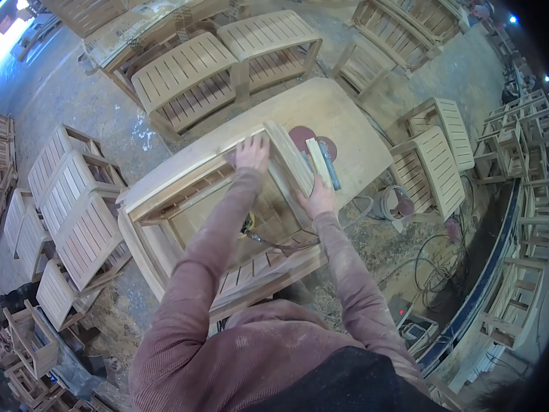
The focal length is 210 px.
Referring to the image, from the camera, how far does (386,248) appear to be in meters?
1.317

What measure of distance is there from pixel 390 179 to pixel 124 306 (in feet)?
6.893

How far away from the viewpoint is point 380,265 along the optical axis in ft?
4.341

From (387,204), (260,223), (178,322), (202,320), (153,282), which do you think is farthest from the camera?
(387,204)

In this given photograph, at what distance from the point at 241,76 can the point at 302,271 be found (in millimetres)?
977

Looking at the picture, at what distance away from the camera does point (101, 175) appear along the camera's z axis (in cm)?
100.8

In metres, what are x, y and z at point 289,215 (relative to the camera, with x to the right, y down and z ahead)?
(0.055, 0.034, 0.799)

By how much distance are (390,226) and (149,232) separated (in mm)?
1458

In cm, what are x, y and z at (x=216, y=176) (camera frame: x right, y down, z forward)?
(-20.5, -10.7, 72.4)

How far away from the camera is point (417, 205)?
1.256 meters

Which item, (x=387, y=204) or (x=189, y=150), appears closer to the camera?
(x=189, y=150)

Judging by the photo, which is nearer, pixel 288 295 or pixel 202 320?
pixel 202 320

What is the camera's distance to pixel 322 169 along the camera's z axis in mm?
807

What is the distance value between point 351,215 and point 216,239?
1.111 meters

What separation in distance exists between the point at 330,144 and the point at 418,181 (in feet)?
2.905

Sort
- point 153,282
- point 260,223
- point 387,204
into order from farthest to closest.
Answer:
point 387,204 → point 260,223 → point 153,282

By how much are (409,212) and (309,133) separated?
2.815 ft

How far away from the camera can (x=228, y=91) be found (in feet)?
3.684

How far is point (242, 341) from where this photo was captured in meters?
0.206

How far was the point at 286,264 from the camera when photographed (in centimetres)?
49.3

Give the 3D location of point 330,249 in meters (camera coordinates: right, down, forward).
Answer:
(0.117, 0.089, 0.419)

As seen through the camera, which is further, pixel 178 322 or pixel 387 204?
pixel 387 204

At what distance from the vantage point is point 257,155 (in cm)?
44.9
